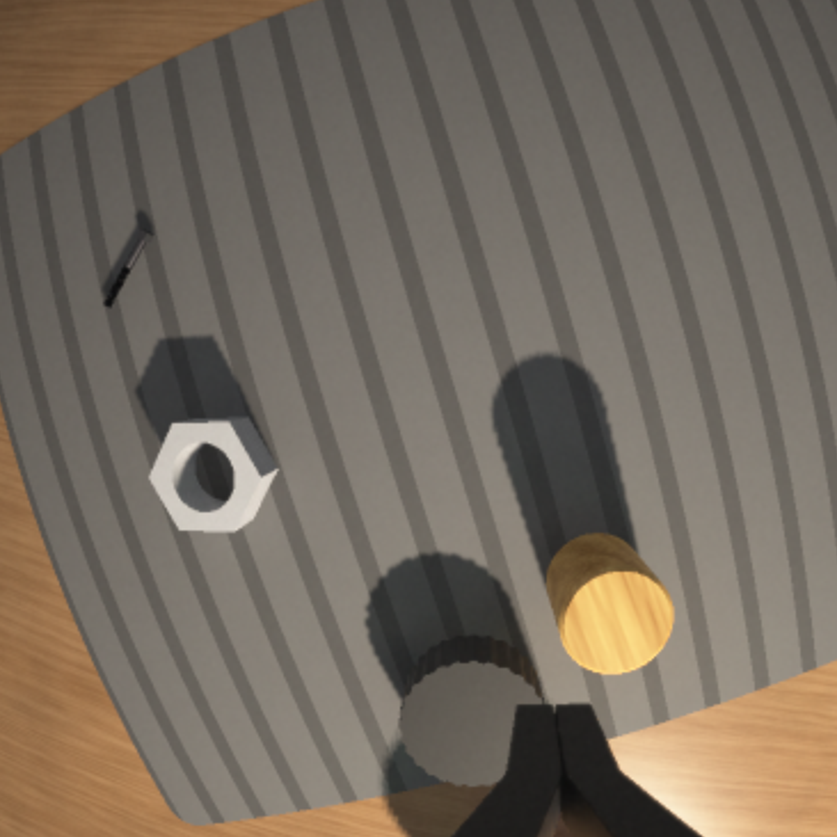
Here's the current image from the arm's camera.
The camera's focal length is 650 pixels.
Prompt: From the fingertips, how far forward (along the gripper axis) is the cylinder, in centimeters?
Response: The cylinder: 9.2 cm.

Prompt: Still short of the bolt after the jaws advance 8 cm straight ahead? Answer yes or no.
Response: yes

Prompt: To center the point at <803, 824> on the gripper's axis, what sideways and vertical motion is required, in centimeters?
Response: 14.4 cm right and 16.1 cm down, roughly.

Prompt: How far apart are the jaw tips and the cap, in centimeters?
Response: About 12.7 cm straight-line.

